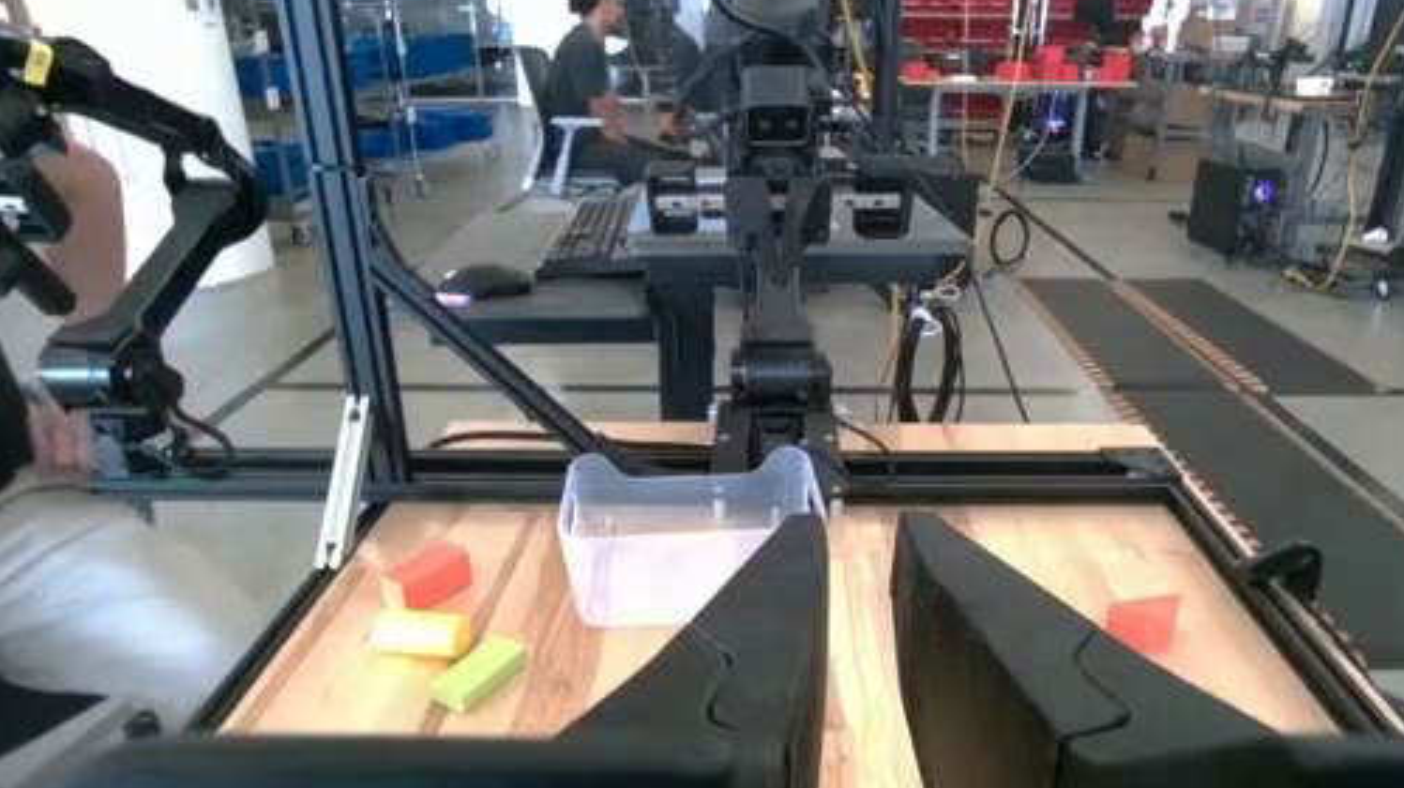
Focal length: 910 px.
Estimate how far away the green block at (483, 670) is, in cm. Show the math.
Actual size ~ 6.0 cm
Edges: (443, 704), (516, 643)
Size in pixels = sqrt((516 - 443)**2 + (704 - 643)**2) = 95 px
Depth = focal length * actual size / size in pixels = 910 * 6.0 / 95 = 57.5 cm
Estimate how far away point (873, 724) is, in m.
0.583
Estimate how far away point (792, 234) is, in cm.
61.9
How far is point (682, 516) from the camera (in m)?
0.786
